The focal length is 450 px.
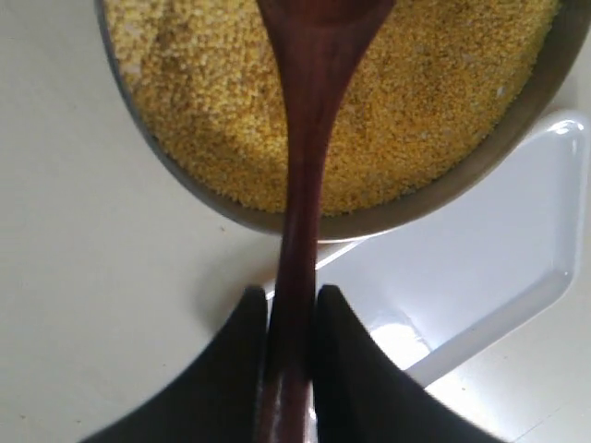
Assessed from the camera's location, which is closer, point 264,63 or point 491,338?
point 264,63

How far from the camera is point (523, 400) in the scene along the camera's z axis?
1.639 feet

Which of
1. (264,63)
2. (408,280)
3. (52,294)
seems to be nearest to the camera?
(264,63)

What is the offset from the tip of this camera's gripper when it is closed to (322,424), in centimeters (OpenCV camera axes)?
(0.7, 1.7, -2.0)

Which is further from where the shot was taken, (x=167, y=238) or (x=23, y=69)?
(x=167, y=238)

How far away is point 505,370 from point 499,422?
0.103 metres

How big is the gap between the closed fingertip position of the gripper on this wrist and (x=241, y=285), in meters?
0.132

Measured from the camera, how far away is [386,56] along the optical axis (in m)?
0.150

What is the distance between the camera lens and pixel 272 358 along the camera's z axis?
0.338ft

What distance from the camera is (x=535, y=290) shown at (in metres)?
0.380

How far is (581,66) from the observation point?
270mm

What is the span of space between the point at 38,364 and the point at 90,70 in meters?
0.146

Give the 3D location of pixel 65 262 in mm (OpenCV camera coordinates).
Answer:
(-100, 26, 200)

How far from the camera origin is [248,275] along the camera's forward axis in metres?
0.247

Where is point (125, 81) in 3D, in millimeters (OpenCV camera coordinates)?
(-42, -30, 112)

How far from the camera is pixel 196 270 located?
0.231 meters

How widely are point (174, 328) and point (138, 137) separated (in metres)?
0.110

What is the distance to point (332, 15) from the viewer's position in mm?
105

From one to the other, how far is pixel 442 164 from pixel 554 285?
0.280 meters

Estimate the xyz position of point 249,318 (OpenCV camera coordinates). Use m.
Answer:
(-0.010, 0.025, 0.098)

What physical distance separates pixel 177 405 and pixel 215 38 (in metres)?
0.087

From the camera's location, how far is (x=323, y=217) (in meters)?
0.164

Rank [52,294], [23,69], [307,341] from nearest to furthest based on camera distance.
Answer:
[307,341] → [23,69] → [52,294]

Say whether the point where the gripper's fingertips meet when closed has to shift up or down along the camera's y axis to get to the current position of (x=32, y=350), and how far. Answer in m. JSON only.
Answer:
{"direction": "down", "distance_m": 0.038}

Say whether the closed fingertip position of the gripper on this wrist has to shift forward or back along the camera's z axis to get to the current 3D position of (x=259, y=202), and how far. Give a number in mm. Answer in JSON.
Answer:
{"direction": "forward", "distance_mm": 31}

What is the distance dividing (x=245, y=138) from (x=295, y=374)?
6.7 centimetres

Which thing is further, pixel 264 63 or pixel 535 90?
pixel 535 90
